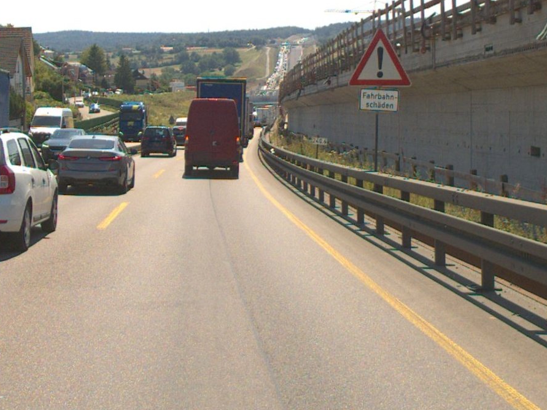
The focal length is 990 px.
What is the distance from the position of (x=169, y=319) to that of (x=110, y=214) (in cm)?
1089

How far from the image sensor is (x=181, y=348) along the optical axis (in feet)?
23.8

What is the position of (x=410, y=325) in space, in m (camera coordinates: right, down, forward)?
(1.12, 0.94, 8.35)

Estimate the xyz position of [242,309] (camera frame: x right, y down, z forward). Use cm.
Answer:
(-28, 89, 899)

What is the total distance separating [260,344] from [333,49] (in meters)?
40.5

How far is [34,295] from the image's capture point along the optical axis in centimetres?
945

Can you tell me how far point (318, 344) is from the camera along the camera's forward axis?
7.50m

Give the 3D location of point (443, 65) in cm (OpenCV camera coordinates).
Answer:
(442, -346, 2603)

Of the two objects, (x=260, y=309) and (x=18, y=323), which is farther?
(x=260, y=309)

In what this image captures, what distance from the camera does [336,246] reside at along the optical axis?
14.3 metres

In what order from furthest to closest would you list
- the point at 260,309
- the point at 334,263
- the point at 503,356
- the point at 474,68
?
the point at 474,68 → the point at 334,263 → the point at 260,309 → the point at 503,356

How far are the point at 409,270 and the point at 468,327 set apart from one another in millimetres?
3447

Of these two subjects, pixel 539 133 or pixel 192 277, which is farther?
pixel 539 133

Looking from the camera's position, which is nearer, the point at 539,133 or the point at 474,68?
the point at 539,133

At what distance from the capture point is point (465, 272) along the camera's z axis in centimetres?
1190

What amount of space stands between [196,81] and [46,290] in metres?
41.7

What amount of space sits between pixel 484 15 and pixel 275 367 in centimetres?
1697

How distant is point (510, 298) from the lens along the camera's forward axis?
33.0ft

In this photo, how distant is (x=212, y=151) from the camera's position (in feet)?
112

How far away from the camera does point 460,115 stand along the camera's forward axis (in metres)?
28.3

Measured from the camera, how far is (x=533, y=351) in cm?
754

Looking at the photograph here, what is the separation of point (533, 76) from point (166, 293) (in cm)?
1386

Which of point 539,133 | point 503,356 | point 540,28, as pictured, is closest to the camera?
point 503,356
